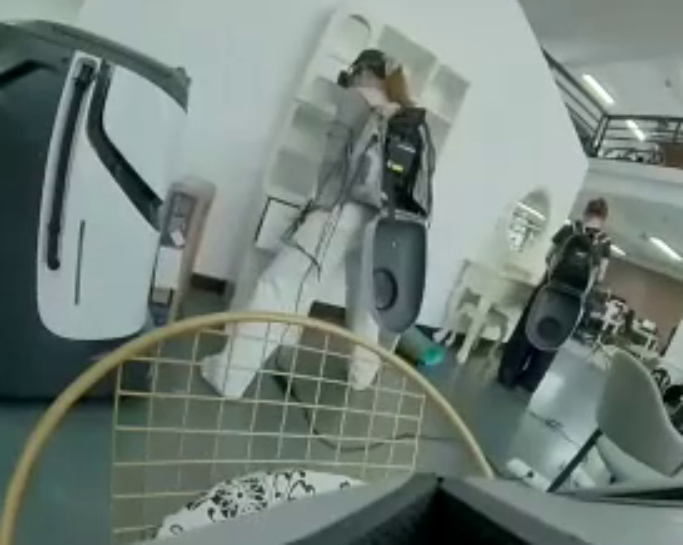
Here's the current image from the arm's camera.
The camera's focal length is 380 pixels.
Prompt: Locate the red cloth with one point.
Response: No red cloth in this image.

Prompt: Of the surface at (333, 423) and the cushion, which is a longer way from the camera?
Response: The surface at (333, 423).

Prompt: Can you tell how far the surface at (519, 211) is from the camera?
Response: 2.81 metres.

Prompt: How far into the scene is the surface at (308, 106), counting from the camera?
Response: 1.98 metres.

